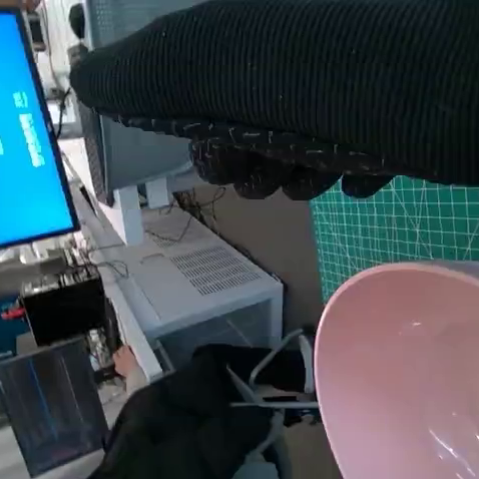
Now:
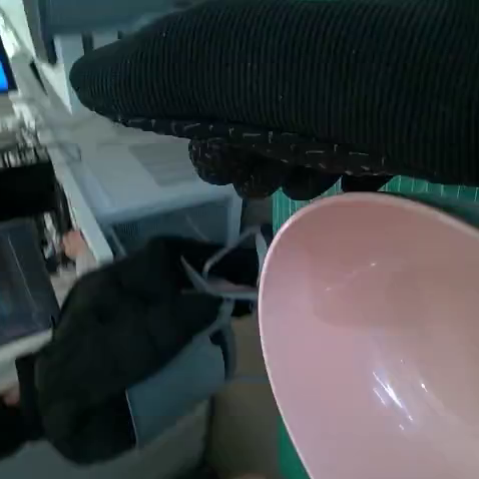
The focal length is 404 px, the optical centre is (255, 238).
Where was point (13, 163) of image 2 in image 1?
[67, 283]
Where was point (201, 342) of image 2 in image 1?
[254, 461]
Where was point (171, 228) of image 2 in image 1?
[215, 335]
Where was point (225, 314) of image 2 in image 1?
[277, 426]
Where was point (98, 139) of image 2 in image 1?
[143, 253]
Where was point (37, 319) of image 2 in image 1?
[86, 438]
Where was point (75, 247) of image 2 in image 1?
[125, 363]
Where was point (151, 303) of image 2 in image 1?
[202, 420]
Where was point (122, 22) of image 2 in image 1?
[171, 168]
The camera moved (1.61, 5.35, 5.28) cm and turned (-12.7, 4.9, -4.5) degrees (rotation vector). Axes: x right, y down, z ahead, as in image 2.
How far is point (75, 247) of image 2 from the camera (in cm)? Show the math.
Same point in image 1: (125, 363)
Lens distortion: small
Corrected for the turn = (125, 363) rotated by (12.7, -4.9, 4.5) degrees = (86, 261)
Shift in y = 261 - 247 = 14 px
Pixels from centre = 261 - 238 = 23 px
Depth = (focal length * move down - pixels from centre * move ahead) / shift = (404 * 5.35 - 23 * 5.28) / 14 = (2161.4 - 121.44) / 14 = 2039.96 / 14 = 145.7 cm
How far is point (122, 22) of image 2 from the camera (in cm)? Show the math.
Same point in image 1: (171, 168)
Lens distortion: small
Corrected for the turn = (171, 168) rotated by (12.7, -4.9, 4.5) degrees = (137, 59)
Shift in y = 59 - 22 = 37 px
Pixels from centre = 59 - 238 = -179 px
Depth = (focal length * move down - pixels from centre * move ahead) / shift = (404 * 5.35 - (-179) * 5.28) / 37 = (2161.4 - (-945.12)) / 37 = 3106.52 / 37 = 84.0 cm
